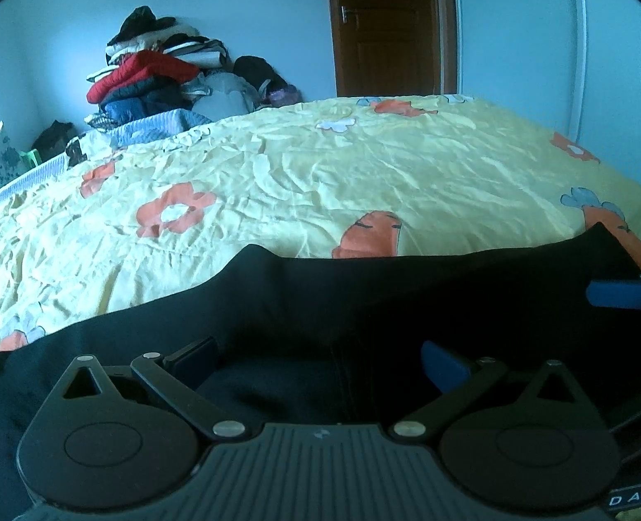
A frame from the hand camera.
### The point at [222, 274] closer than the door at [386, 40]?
yes

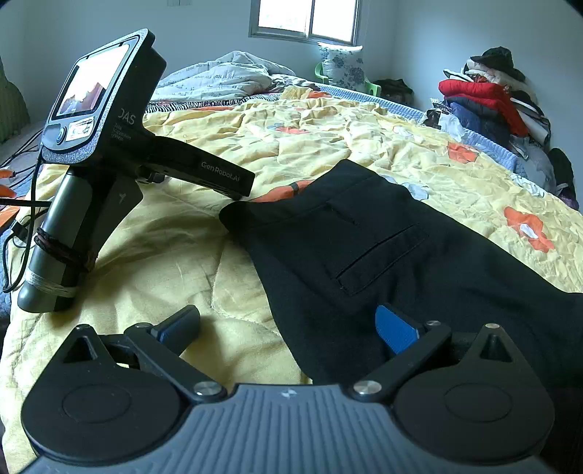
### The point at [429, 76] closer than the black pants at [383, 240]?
no

